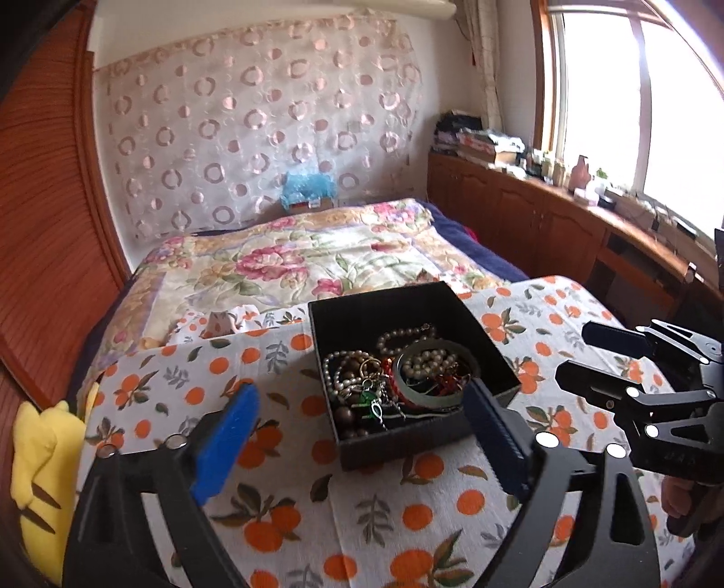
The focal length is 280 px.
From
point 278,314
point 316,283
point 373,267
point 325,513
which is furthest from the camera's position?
point 373,267

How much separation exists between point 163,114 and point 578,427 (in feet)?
7.403

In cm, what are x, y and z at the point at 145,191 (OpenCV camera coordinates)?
(-152.5, -82.0, 138.9)

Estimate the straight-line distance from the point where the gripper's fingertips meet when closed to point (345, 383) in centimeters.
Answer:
8.5

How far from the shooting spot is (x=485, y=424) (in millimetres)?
89

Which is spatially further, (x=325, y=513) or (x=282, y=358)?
(x=282, y=358)

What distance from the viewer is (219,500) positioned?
0.147 metres

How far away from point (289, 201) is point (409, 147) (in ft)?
3.288

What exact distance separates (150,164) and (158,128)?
0.266m

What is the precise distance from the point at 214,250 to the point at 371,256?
0.695 metres

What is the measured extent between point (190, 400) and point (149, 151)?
2.004 metres

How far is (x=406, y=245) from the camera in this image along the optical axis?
1.074 meters

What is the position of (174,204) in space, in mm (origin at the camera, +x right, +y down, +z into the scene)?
(-1322, -732, 1549)

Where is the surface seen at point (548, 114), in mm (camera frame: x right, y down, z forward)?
(1252, -1296, 1203)

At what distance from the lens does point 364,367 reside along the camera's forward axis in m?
0.230

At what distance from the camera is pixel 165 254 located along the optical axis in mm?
1001

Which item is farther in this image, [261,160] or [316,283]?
[261,160]

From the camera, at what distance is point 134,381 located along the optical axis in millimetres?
222

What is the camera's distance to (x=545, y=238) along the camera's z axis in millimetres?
1194

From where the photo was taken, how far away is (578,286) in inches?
13.65

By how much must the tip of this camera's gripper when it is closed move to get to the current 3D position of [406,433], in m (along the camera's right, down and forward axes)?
(0.026, 0.037, 0.016)

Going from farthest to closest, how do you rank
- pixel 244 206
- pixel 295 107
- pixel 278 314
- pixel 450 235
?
1. pixel 244 206
2. pixel 295 107
3. pixel 450 235
4. pixel 278 314

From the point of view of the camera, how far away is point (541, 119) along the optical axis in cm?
123.8

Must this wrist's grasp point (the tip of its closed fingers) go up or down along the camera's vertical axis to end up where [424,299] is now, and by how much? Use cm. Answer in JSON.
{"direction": "up", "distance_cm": 4.3}

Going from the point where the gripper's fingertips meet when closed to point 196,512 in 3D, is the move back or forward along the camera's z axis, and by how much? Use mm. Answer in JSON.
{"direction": "back", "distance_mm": 89}

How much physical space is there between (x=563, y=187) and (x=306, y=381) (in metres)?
1.742
